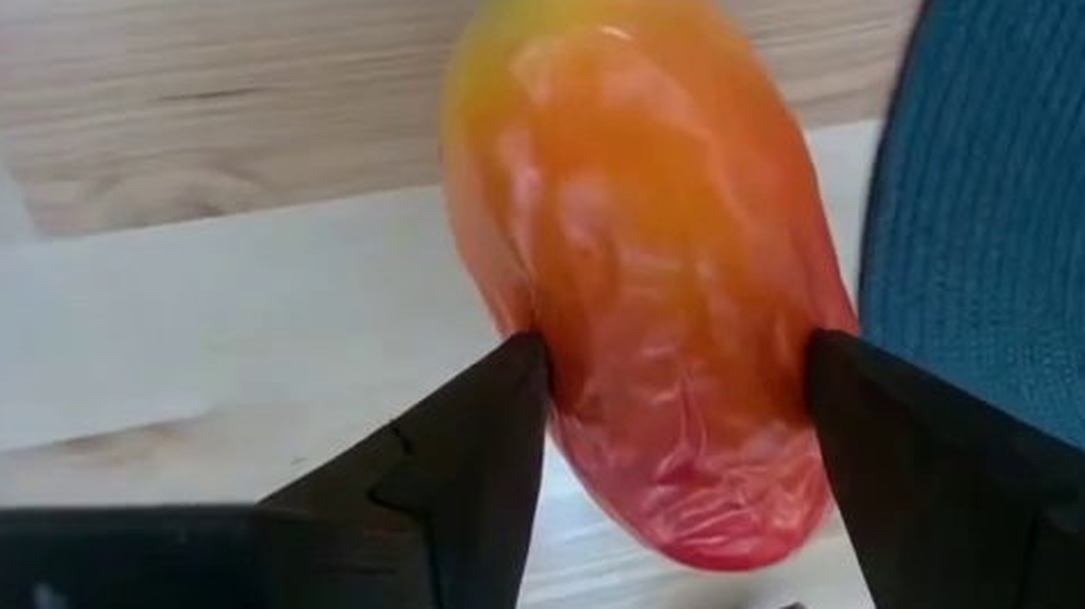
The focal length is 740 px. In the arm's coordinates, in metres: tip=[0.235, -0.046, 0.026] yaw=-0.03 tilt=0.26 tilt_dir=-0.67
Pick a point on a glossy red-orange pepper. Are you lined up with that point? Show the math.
Glossy red-orange pepper: pixel (635, 195)
Where the gripper would land: (678, 363)
Gap right in the picture ~ -0.006 m
Gap up in the picture ~ 0.026 m
Picture right, in the arm's axes = (cos(yaw), sin(yaw)) = (cos(-0.03), sin(-0.03)) = (1.000, -0.030)
Picture up, in the arm's axes = (-sin(yaw), cos(yaw)) = (0.030, 1.000)
Move = gap right * picture right + gap up * picture up = -0.006 * (1.000, -0.030) + 0.026 * (0.030, 1.000) = (-0.005, 0.026) m
Goal = tip + move = (0.235, -0.046) + (-0.005, 0.026) = (0.230, -0.020) m
Length of the move = sqrt((-0.005)**2 + 0.026**2) = 0.026 m
Lined up (within 0.02 m)? 0.026 >= 0.02, so no
